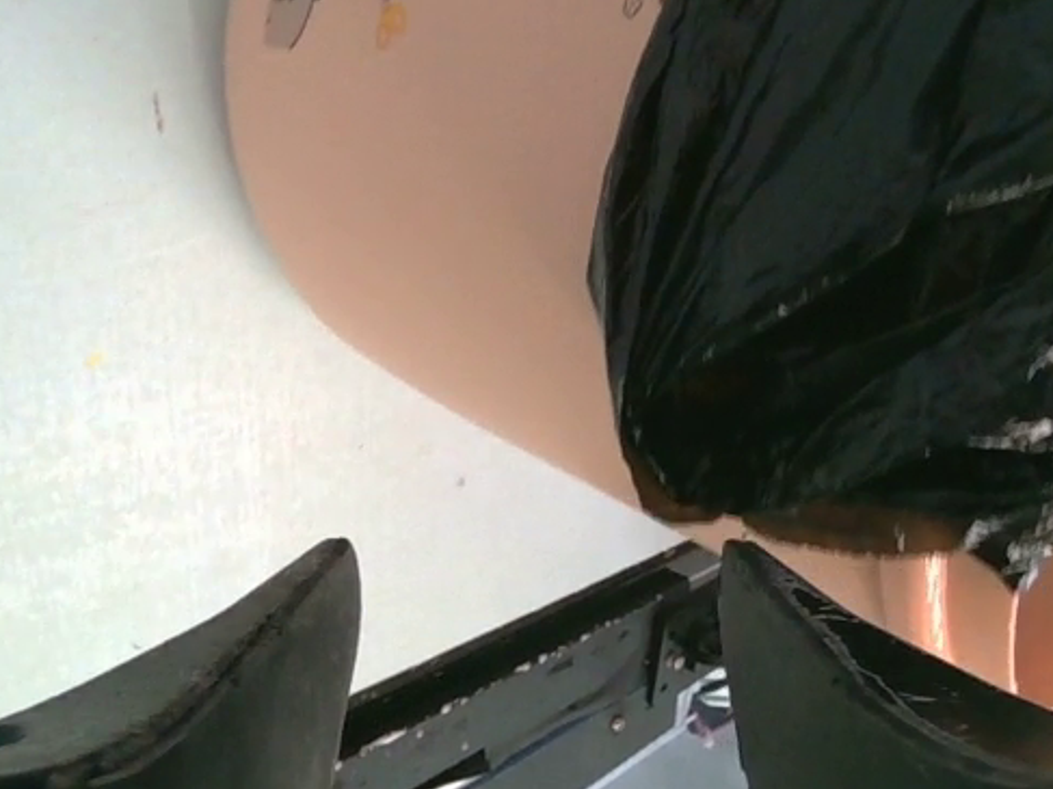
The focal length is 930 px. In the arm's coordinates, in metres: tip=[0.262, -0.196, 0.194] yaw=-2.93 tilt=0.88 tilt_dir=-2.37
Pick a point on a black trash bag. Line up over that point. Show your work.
Black trash bag: pixel (950, 171)
Where the gripper would land: (73, 317)
Offset right in the image ≈ 0.019 m
Offset up in the image ≈ 0.063 m
Image right, in the arm's axes = (cos(yaw), sin(yaw)) = (cos(-2.93), sin(-2.93)) = (-0.978, -0.210)
Image up, in the arm's axes = (-sin(yaw), cos(yaw)) = (0.210, -0.978)
Move = offset right × image right + offset up × image up = 0.019 × (-0.978, -0.210) + 0.063 × (0.210, -0.978) = (-0.005, -0.066) m
New position = tip + move = (0.262, -0.196) + (-0.005, -0.066) = (0.257, -0.262) m
Length of the move = √((-0.005)² + (-0.066)²) = 0.066 m
Lined up to begin with (within 0.02 m)? 0.066 ≥ 0.02, so no
